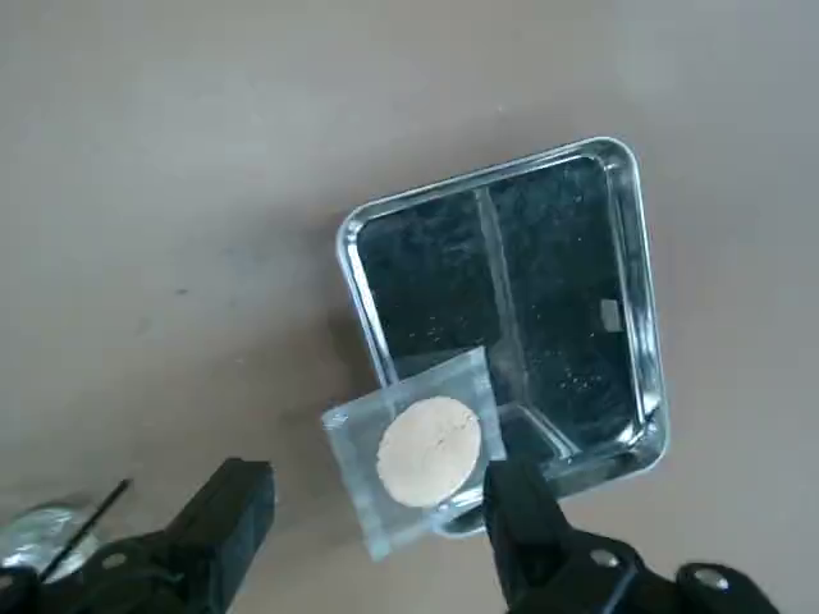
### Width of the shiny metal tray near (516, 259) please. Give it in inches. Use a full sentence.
The shiny metal tray near (516, 259) has a width of 8.0 in.

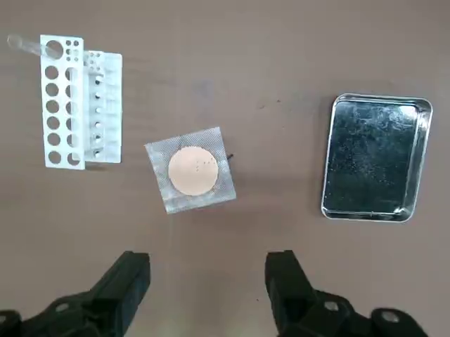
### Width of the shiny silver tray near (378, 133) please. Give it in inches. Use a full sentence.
The shiny silver tray near (378, 133) has a width of 7.9 in.

